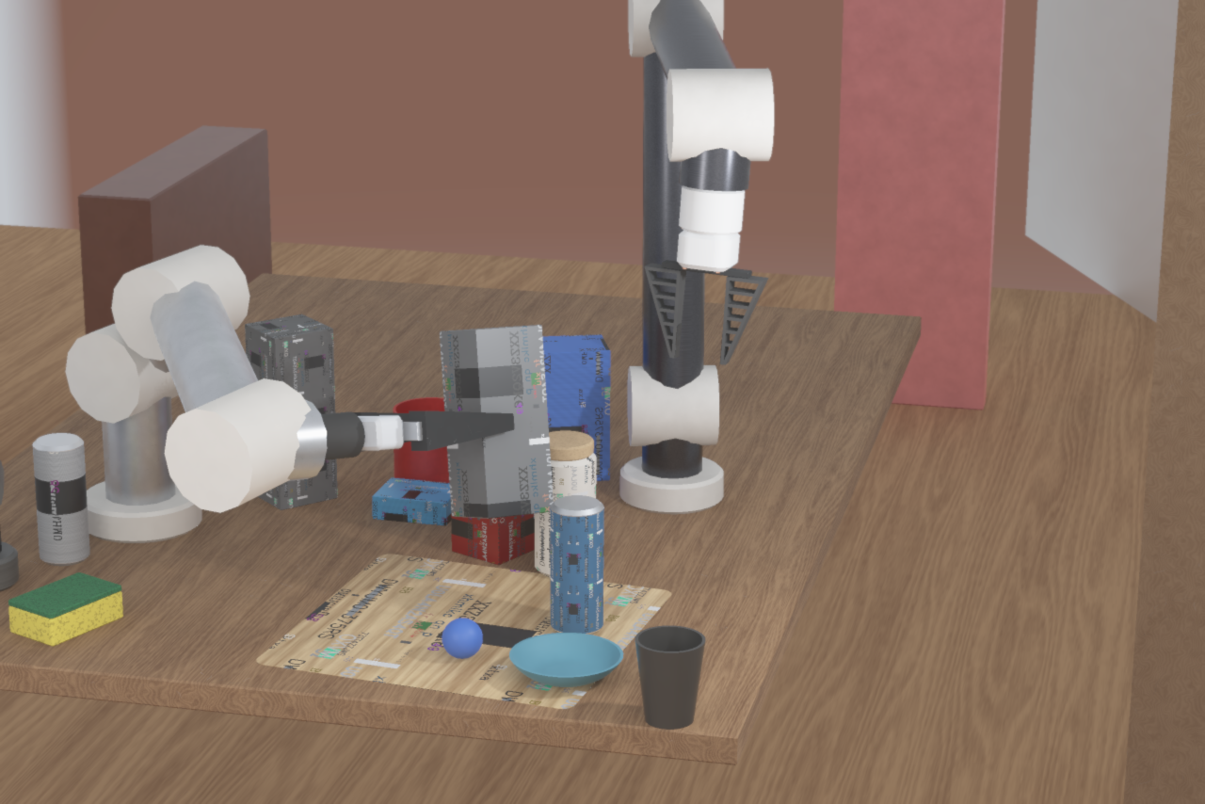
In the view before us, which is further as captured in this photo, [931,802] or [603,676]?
[931,802]

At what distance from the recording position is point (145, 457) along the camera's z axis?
297.2cm

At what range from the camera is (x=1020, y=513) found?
5.553 meters

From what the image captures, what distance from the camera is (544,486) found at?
108.87 inches

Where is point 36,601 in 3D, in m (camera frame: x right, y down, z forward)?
(-0.562, 0.198, 2.719)

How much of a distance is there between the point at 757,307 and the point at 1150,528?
63.6 cm

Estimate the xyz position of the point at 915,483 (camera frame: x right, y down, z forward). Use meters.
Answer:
(0.655, 0.170, 5.725)

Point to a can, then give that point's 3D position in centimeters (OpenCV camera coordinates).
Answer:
(61, 499), at (-56.9, 10.3, 288.1)

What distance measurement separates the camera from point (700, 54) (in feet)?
9.014

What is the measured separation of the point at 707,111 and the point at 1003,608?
2595 mm

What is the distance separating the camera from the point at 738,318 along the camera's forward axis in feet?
8.880

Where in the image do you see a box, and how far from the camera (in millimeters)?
(413,502), 3030 millimeters

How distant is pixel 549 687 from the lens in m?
2.608

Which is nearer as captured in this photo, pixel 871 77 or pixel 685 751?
pixel 685 751

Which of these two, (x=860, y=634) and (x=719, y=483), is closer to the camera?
(x=719, y=483)

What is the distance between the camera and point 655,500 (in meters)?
3.063

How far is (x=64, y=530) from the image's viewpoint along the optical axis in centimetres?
289.2

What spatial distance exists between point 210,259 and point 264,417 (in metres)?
0.410

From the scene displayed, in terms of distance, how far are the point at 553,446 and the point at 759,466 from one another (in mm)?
459
